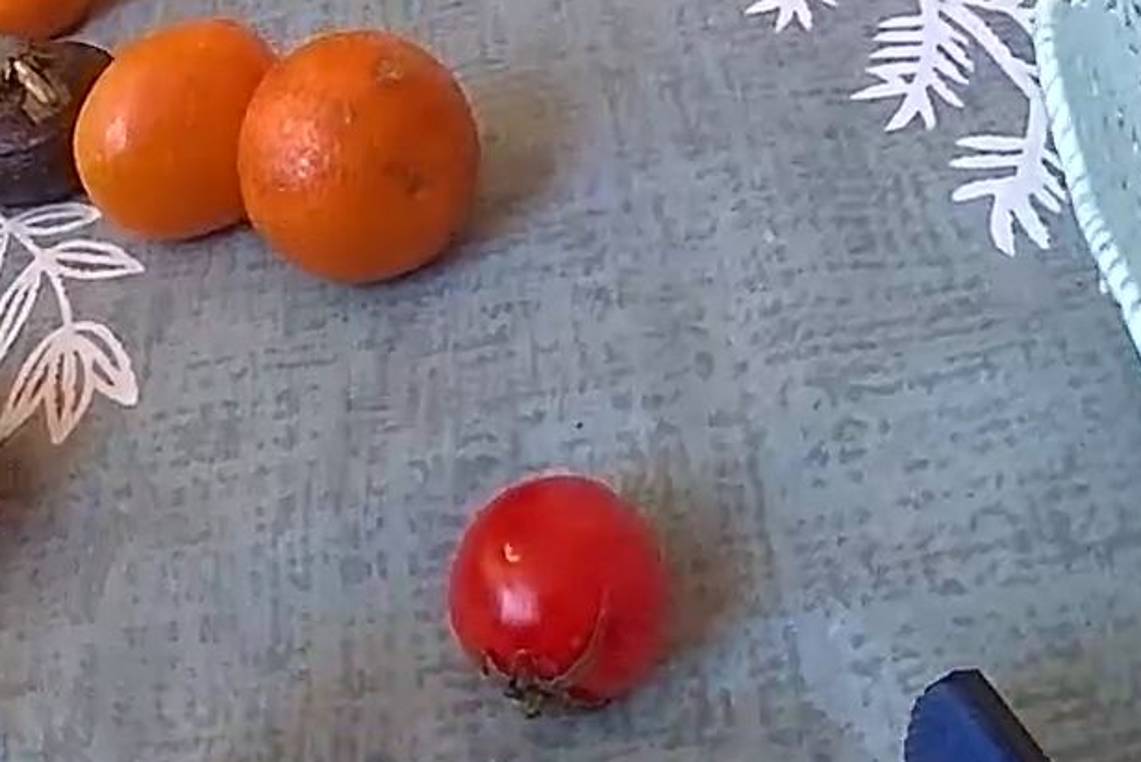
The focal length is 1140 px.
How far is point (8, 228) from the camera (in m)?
0.22
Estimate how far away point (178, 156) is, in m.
0.19
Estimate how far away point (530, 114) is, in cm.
20.7
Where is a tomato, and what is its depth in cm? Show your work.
Position in the image: (560, 590)
Endpoints: (449, 575), (673, 603)
Span in the image = √((673 - 449)² + (603 - 575)²) = 226 px
True span ≈ 2.6 cm
Distance = focal length × true span / span in the image = 1140 × 2.6 / 226 = 13.1 cm
